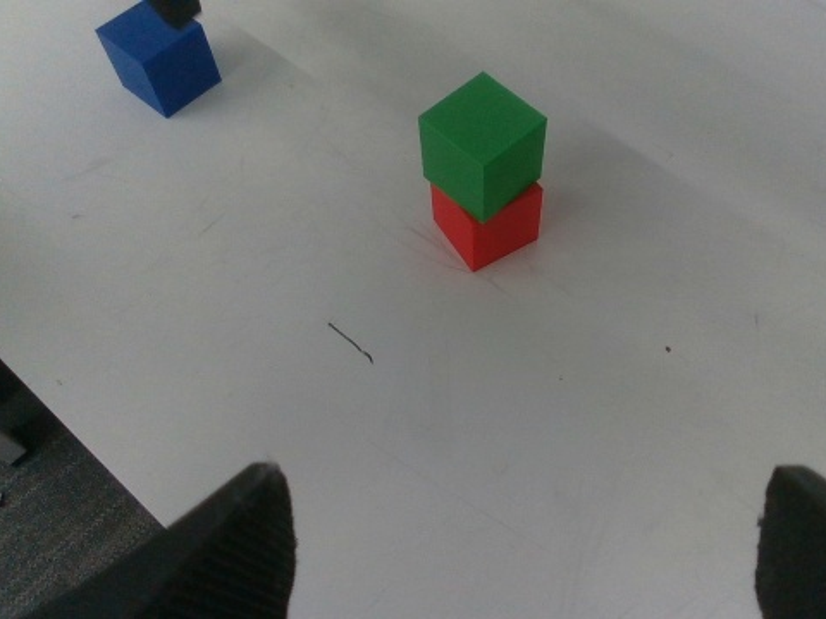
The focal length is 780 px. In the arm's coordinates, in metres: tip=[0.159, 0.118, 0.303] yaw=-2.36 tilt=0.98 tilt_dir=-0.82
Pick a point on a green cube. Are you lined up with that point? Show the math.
Green cube: pixel (480, 129)
Spot straight below the gripper: below the image
Error right in the image ~ -0.002 m
Error up in the image ~ 0.276 m
Image right, in the arm's axes = (cos(yaw), sin(yaw)) = (cos(-2.36), sin(-2.36)) = (-0.710, -0.704)
Image up, in the arm's axes = (-sin(yaw), cos(yaw)) = (0.704, -0.710)
Move = error right * image right + error up * image up = -0.002 * (-0.710, -0.704) + 0.276 * (0.704, -0.710) = (0.196, -0.195) m
Target = tip + move = (0.159, 0.118) + (0.196, -0.195) = (0.355, -0.077) m
Distance to move = sqrt(0.196**2 + (-0.195)**2) = 0.276 m
Lined up (within 0.02 m)? 0.276 >= 0.02, so no
